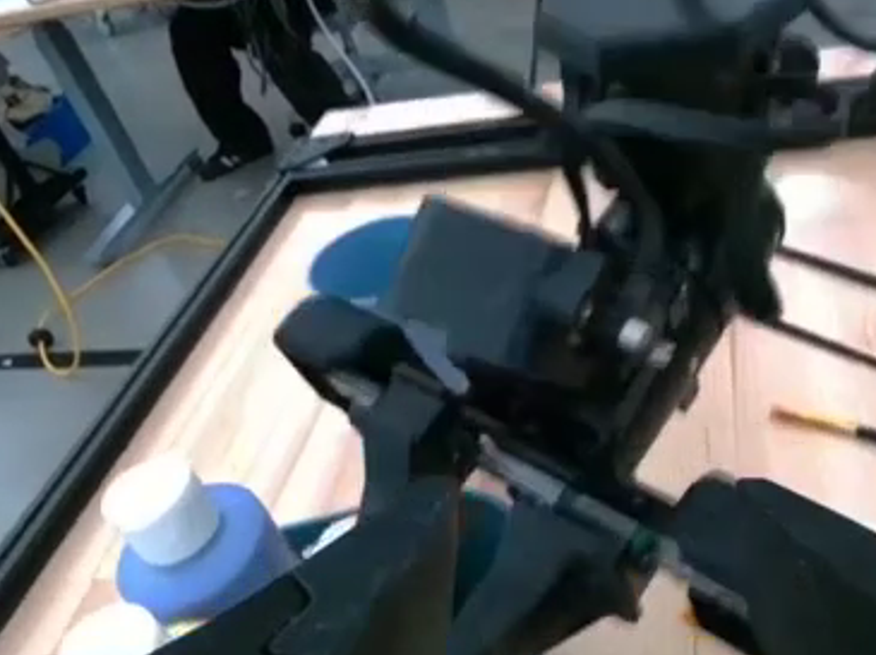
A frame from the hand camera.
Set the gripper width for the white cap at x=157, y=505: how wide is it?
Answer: 2.7cm.
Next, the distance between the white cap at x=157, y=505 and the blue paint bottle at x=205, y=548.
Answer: 2.1cm.
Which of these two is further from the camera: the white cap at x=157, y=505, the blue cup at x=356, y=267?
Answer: The blue cup.
